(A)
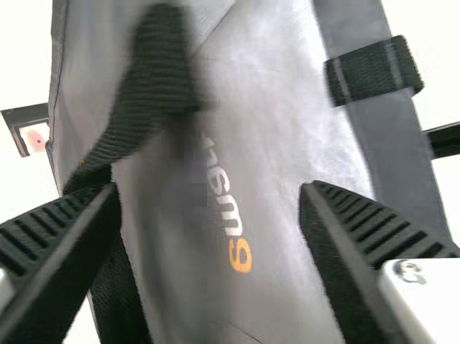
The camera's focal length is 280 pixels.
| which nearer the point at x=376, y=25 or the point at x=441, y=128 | The point at x=376, y=25 |
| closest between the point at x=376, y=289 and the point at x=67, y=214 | The point at x=376, y=289 |
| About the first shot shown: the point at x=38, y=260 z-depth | 7.3 centimetres |
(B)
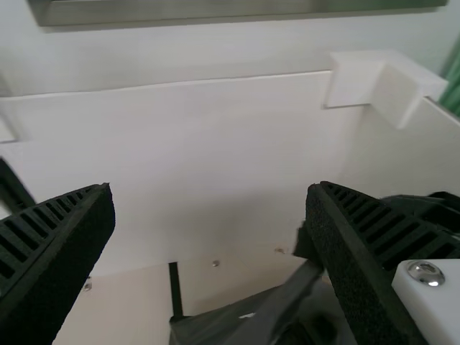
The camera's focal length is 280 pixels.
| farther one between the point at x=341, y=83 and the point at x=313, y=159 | The point at x=313, y=159 |
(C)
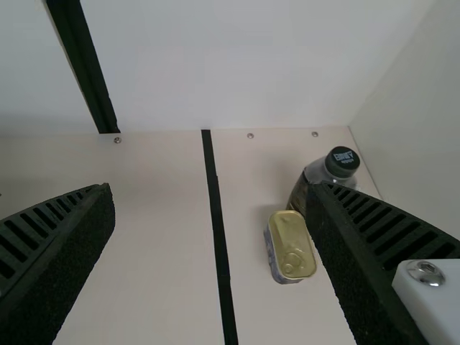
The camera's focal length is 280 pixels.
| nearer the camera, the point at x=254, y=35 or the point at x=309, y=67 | The point at x=254, y=35 |
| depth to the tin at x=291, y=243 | 40.7 centimetres |
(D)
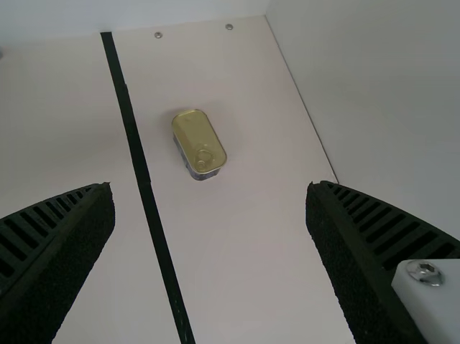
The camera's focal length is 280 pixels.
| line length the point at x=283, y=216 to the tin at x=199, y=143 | 17.4 centimetres |
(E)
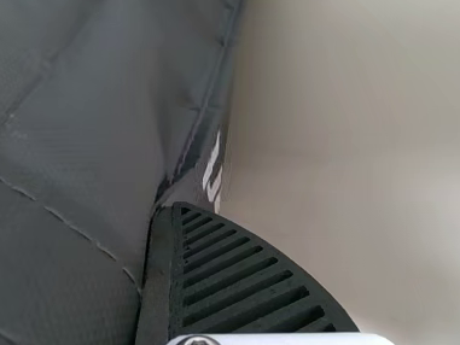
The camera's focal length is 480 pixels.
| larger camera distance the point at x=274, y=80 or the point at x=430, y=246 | The point at x=274, y=80 |
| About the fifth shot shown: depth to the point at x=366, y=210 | 27.4 centimetres |
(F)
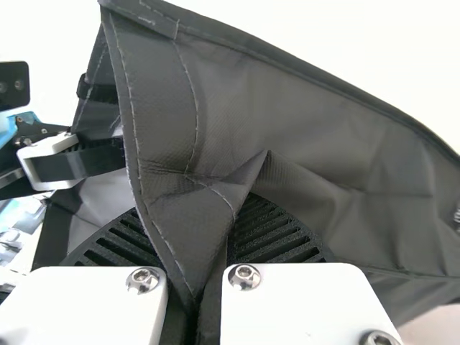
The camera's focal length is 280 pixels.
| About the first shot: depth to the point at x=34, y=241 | 7.9 centimetres |
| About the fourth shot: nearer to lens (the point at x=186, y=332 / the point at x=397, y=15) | The point at x=397, y=15 |
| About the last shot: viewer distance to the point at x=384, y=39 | 48.5 centimetres |
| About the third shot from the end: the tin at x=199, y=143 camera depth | 41.3 centimetres |
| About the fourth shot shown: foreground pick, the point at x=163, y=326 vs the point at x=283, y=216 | The point at x=163, y=326 |
